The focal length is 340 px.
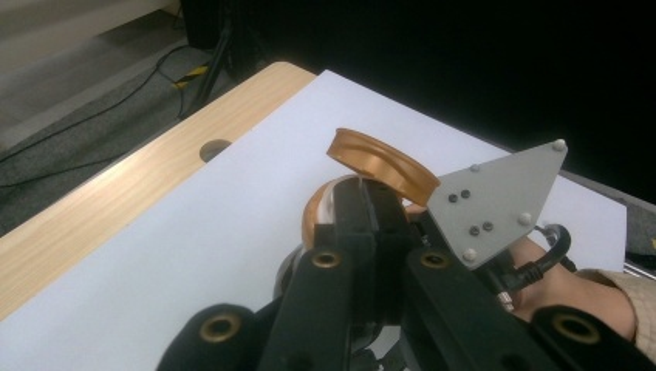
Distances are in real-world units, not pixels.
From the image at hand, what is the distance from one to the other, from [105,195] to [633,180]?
117.9 centimetres

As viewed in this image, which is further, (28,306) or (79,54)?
(79,54)

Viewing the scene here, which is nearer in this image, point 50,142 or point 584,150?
point 584,150

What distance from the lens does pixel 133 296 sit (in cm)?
32.0

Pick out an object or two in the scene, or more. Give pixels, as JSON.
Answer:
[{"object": "raised round lid", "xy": [382, 163]}]

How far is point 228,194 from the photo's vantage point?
40.7 centimetres

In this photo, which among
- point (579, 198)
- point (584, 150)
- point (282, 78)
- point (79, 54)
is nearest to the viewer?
point (579, 198)

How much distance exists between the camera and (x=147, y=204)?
1.347 feet

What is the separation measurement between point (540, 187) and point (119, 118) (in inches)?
64.62

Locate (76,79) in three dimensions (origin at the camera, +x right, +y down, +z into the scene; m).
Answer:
(-1.170, -0.494, 1.555)

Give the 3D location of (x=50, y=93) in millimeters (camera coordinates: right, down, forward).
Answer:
(-1229, -407, 1477)

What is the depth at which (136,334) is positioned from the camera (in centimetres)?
29.9

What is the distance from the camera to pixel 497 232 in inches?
5.93

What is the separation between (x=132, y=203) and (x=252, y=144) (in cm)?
16.7

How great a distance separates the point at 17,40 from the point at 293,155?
1.335m

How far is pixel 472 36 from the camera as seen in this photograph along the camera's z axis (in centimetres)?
83.2

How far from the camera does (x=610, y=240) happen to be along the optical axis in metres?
0.429

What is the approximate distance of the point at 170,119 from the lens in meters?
1.465
